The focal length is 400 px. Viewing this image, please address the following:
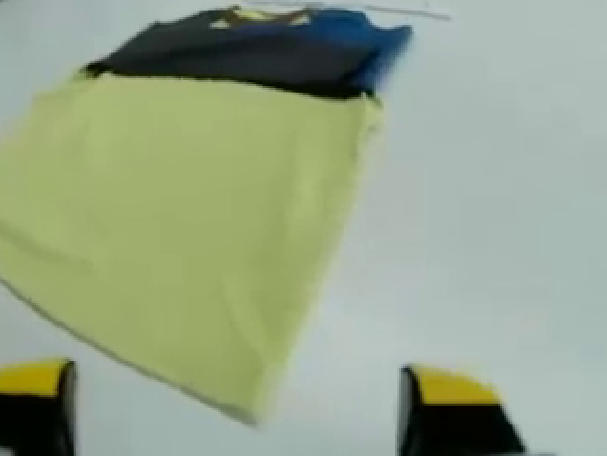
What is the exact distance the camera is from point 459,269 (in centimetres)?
19.6

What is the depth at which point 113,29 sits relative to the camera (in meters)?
0.50

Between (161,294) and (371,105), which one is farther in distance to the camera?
(371,105)

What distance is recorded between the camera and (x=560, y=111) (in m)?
0.28

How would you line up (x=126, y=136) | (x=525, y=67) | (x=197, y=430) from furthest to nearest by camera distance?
(x=525, y=67) → (x=126, y=136) → (x=197, y=430)

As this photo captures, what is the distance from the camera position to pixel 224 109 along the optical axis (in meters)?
0.31

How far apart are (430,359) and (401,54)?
293 millimetres

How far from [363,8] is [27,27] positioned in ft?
2.41

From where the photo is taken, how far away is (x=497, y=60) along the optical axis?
1.105 ft

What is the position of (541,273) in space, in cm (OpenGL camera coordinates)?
(12.8, -2.8, -18.8)

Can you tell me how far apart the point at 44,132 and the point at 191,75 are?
0.510ft

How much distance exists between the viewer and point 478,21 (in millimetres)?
402

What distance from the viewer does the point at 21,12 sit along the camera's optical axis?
0.81m

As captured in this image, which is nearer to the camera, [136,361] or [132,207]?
[136,361]

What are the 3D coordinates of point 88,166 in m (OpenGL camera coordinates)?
(-0.164, 0.045, -0.273)

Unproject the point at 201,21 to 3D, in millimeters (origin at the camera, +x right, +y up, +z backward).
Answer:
(-125, 265, -454)

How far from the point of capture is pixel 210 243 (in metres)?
0.22

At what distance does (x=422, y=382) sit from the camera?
0.10 m

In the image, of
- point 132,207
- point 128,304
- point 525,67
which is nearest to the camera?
point 128,304

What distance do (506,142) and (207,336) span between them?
0.23m

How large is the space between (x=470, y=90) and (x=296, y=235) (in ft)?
0.68
